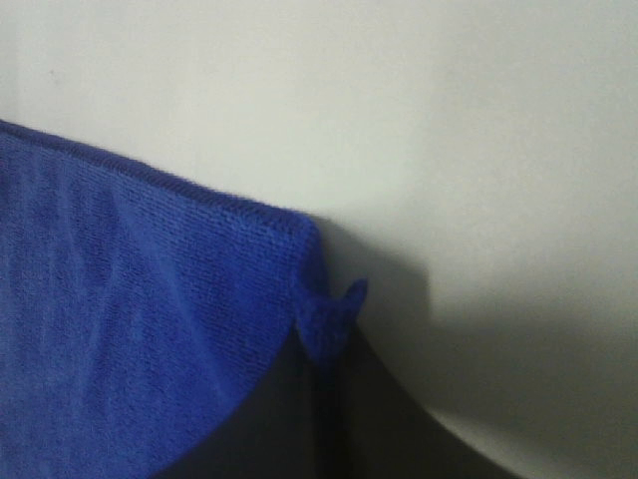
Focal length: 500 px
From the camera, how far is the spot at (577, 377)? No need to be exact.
Maybe 4 in.
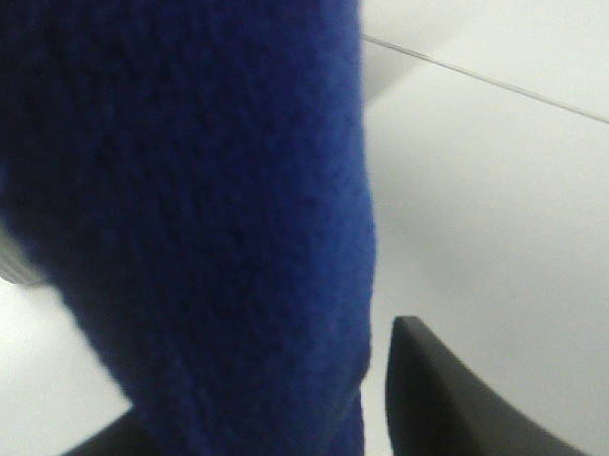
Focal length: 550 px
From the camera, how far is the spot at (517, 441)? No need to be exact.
Maybe 3 in.
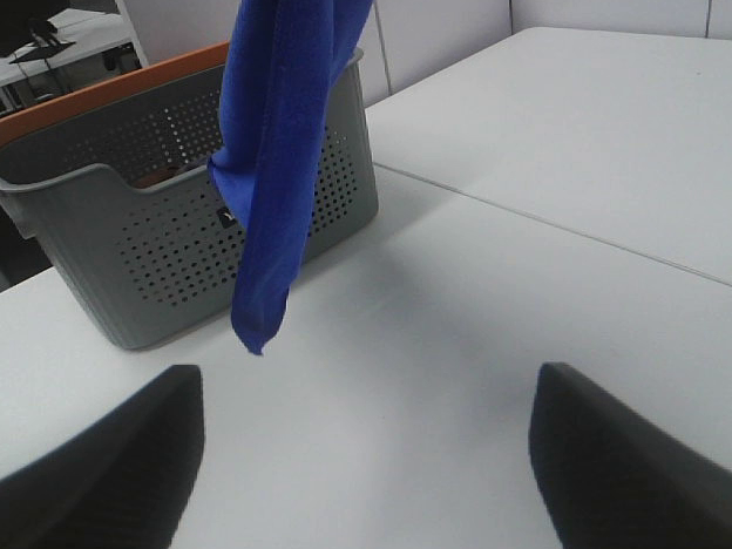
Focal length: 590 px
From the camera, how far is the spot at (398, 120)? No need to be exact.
Maybe 35 in.
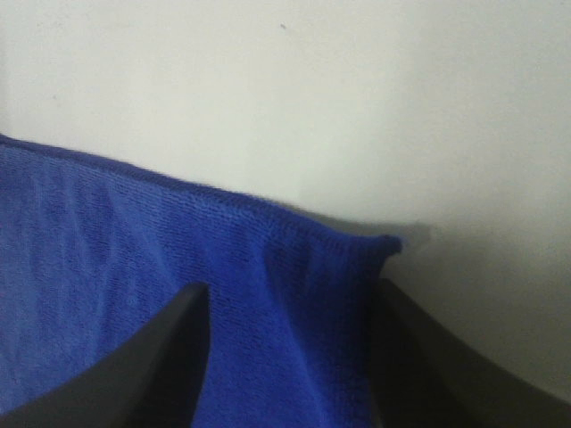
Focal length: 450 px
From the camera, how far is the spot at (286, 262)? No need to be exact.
Maybe 5 in.
